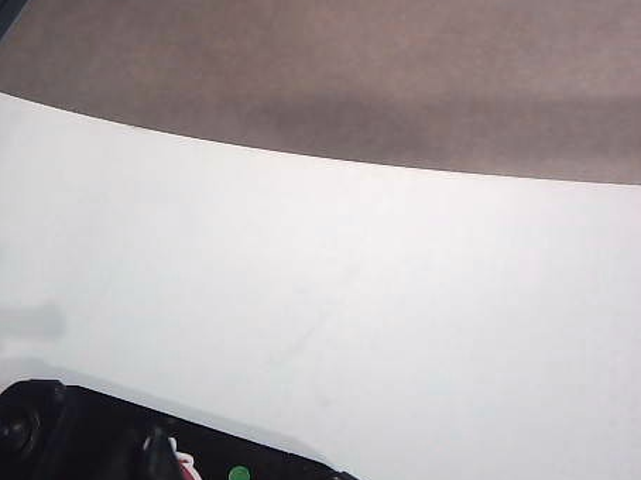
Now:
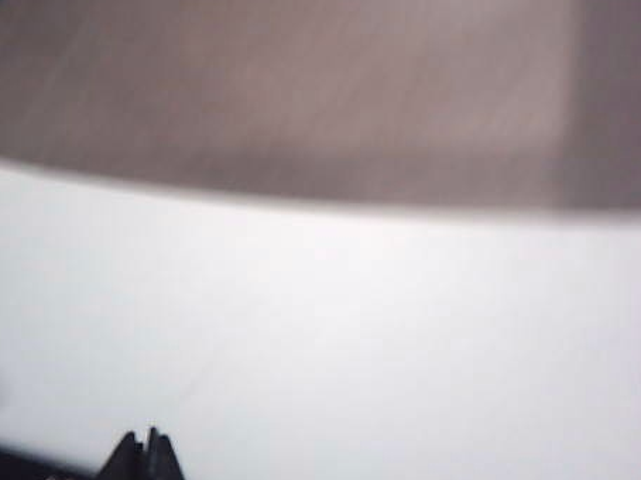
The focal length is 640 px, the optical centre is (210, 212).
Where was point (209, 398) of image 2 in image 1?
[317, 360]
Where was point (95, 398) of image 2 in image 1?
[197, 355]
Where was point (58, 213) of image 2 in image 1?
[153, 164]
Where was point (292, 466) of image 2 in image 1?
[408, 435]
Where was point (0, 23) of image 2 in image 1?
out of view
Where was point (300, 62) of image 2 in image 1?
[377, 5]
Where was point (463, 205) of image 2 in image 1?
[553, 159]
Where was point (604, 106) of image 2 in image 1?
out of view
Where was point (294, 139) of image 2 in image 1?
[369, 86]
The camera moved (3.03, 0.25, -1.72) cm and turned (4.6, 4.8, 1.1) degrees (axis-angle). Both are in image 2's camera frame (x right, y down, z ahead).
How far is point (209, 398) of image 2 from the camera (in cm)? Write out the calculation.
In image 1: (317, 360)
Lens distortion: small
With the camera's turn undone = (317, 360) rotated by (-4.6, -4.8, -1.1) degrees = (268, 412)
Parallax in x = 268 - 209 = 59 px
Pixels from centre = 268 - 210 = 58 px
Depth = (focal length * move right - pixels from centre * move ahead) / parallax = (640 * 3.03 - 58 * (-1.72)) / 59 = (1939.2 - (-99.76)) / 59 = 2038.96 / 59 = 34.6 cm
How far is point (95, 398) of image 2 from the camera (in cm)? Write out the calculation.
In image 1: (197, 355)
Lens distortion: small
With the camera's turn undone = (197, 355) rotated by (-4.6, -4.8, -1.1) degrees = (146, 412)
Parallax in x = 146 - 95 = 51 px
Pixels from centre = 146 - 210 = -64 px
Depth = (focal length * move right - pixels from centre * move ahead) / parallax = (640 * 3.03 - (-64) * (-1.72)) / 51 = (1939.2 - 110.08) / 51 = 1829.12 / 51 = 35.9 cm
